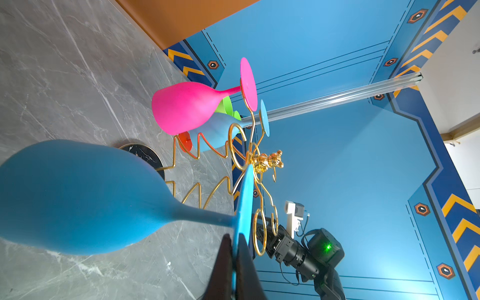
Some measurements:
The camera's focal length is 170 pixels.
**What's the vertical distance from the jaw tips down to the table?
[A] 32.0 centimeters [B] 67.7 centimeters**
A

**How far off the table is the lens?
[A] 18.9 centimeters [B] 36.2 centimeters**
B

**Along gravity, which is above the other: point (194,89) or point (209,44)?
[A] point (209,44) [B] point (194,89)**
B

